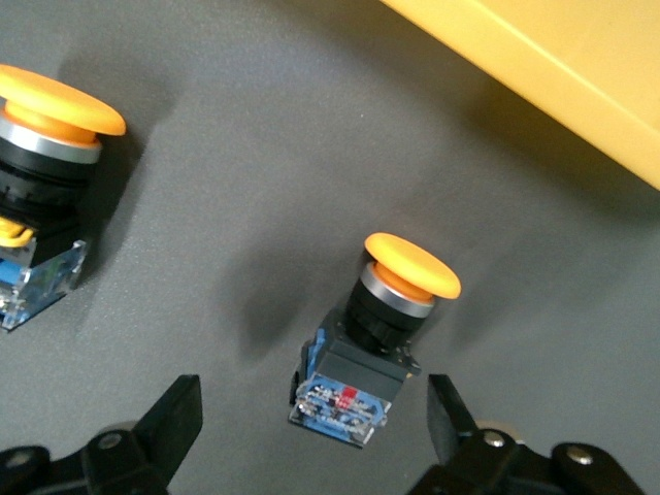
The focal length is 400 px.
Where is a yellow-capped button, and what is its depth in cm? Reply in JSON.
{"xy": [410, 270], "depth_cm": 13.7}
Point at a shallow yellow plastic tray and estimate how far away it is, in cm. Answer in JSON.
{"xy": [581, 57], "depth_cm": 14.9}
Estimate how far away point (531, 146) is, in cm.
15.8
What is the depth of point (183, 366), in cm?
17.1
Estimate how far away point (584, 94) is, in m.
0.12
